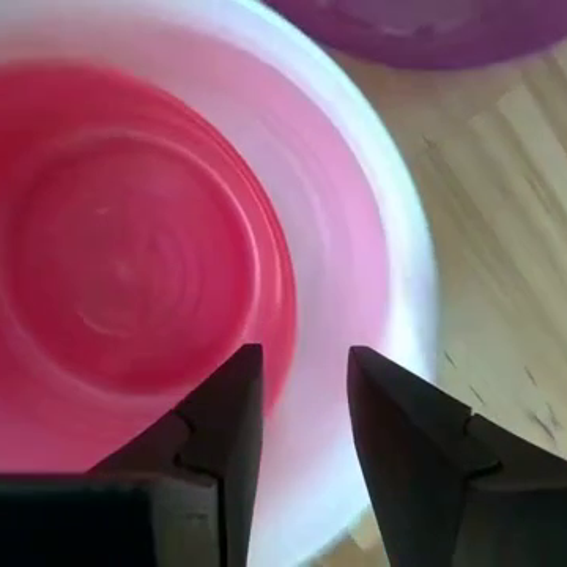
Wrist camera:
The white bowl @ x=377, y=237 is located 2 in from the end effector's fingertips.
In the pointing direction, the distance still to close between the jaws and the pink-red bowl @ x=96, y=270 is 3 in.
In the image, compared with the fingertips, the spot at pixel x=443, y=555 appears lower.
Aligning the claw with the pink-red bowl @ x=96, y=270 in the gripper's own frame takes 3 in to the left and 0 in up.
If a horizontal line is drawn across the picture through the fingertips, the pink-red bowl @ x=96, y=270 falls above it.
